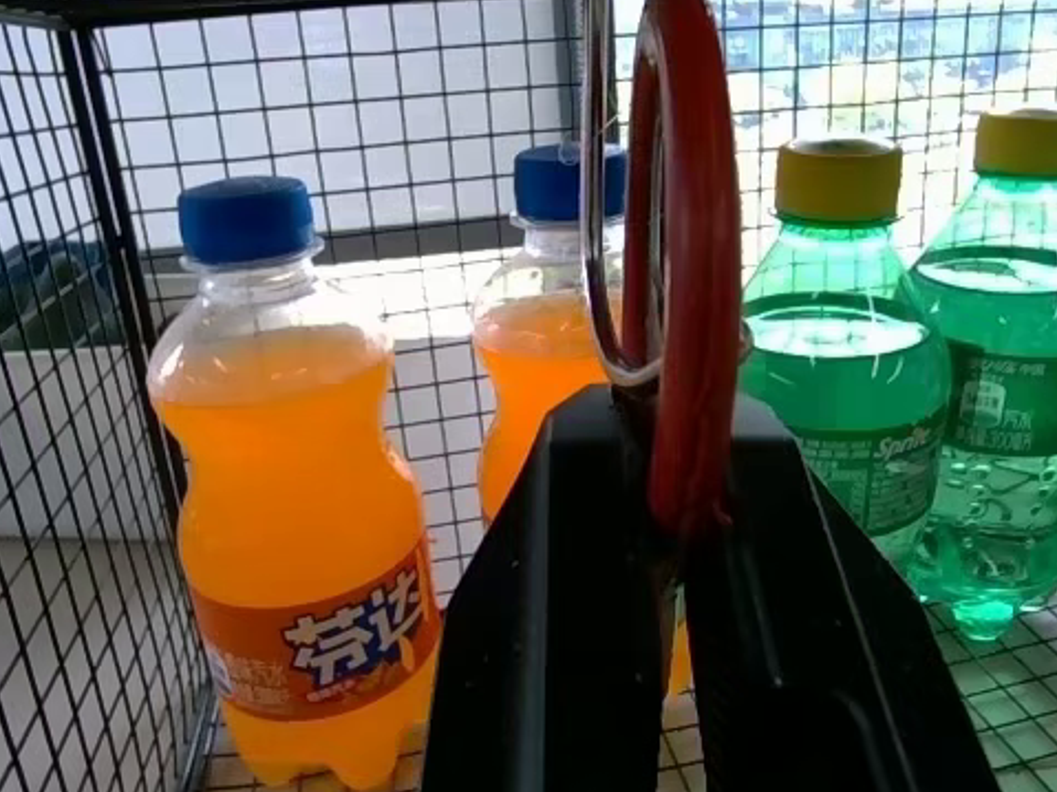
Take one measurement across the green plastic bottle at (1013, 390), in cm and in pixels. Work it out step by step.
Actual span ≈ 15.8 cm
Edge pixels: (1012, 621), (1016, 113)
Span in pixels = √((1016 - 1012)² + (621 - 113)²) = 508 px
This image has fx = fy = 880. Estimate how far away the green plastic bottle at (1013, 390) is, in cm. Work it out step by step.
Distance from the camera = focal length × actual span / span in pixels = 880 × 15.8 / 508 = 27.4 cm
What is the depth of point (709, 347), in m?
0.06
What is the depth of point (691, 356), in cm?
6.5
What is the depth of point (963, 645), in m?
0.29
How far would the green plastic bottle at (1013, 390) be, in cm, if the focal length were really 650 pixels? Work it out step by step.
Distance from the camera = focal length × actual span / span in pixels = 650 × 15.8 / 508 = 20.2 cm
